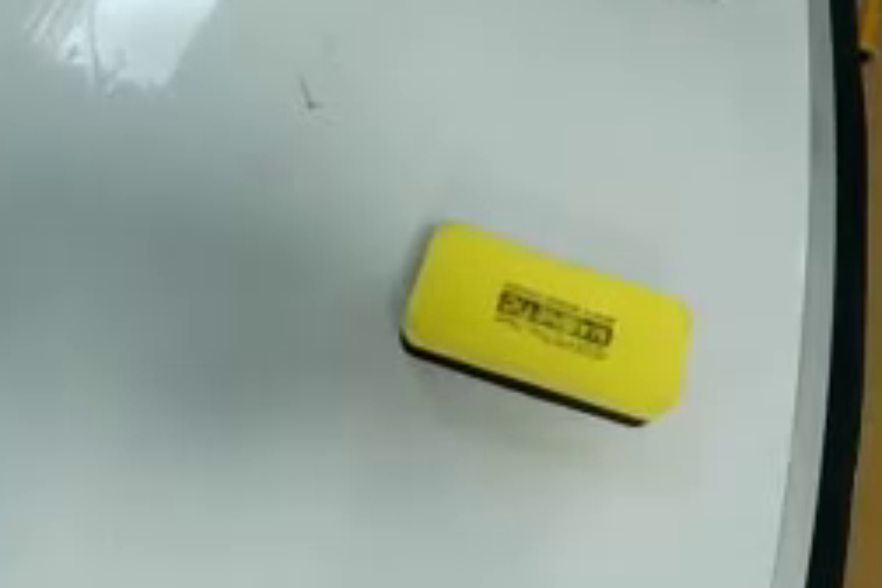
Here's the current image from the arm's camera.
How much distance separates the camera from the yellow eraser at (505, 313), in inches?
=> 10.9 inches.
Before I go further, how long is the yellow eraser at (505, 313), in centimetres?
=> 10.9 centimetres.
